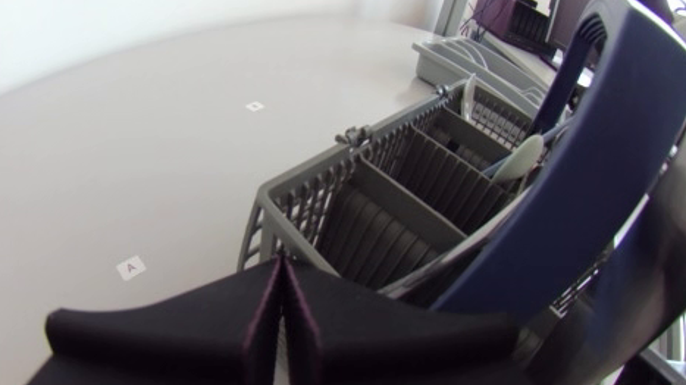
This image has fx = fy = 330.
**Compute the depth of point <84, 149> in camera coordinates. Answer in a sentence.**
Point <84, 149> sits about 10 inches away.

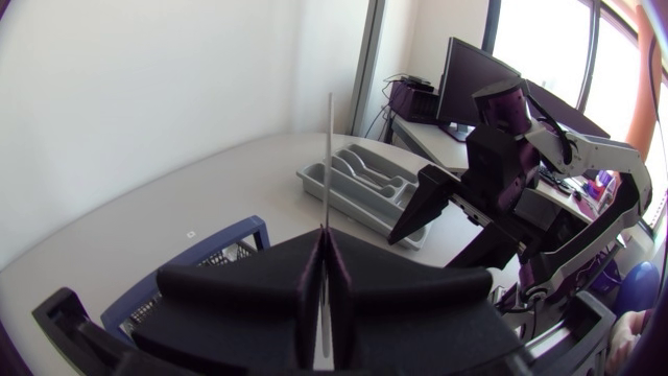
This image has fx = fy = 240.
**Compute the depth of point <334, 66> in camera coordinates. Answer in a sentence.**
Point <334, 66> sits about 43 inches away.

